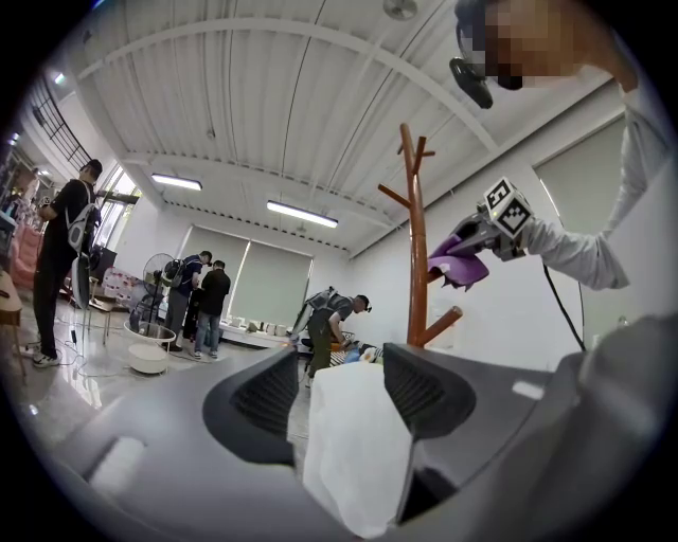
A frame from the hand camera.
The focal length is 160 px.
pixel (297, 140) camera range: 1.56 m
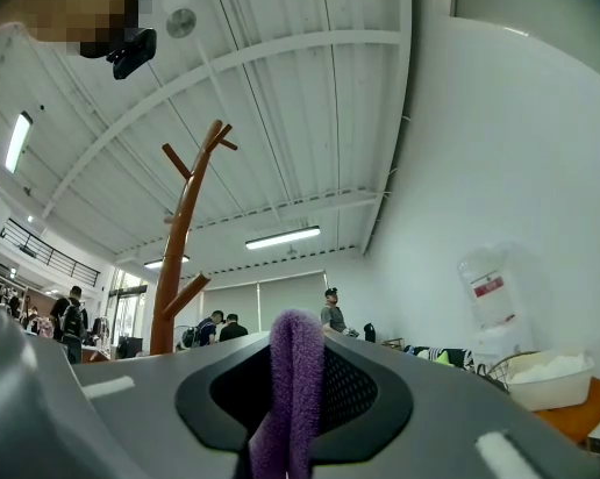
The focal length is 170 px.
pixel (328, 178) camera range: 2.24 m
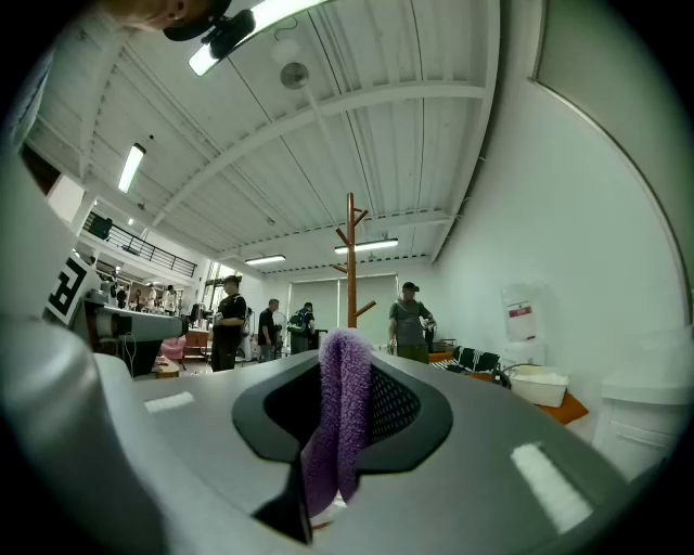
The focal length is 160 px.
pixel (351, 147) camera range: 1.55 m
